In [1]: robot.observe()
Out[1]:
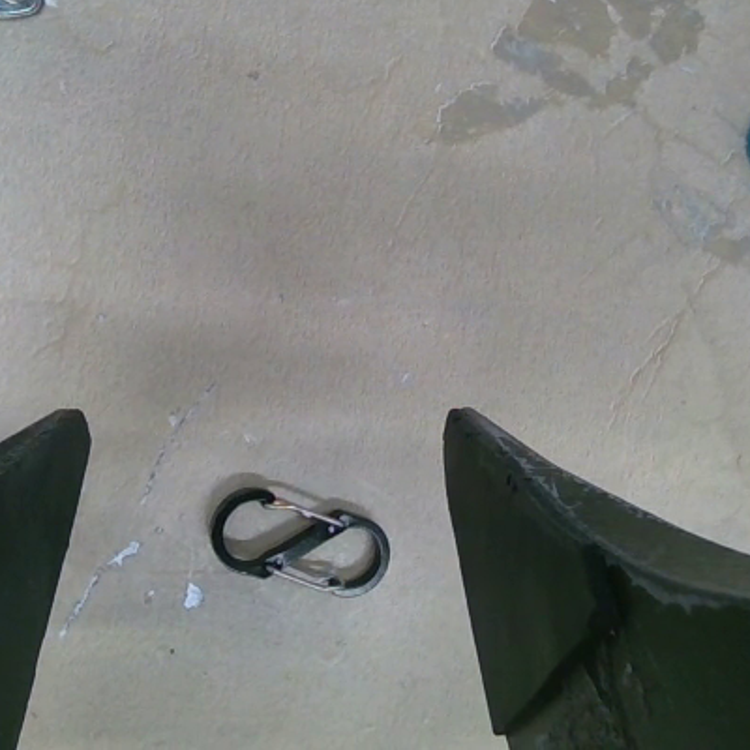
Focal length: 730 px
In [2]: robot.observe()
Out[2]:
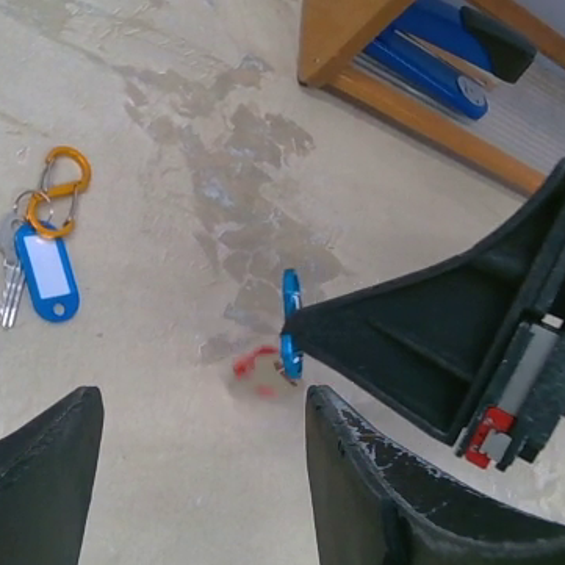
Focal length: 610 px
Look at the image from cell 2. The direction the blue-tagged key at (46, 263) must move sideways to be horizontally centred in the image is right.
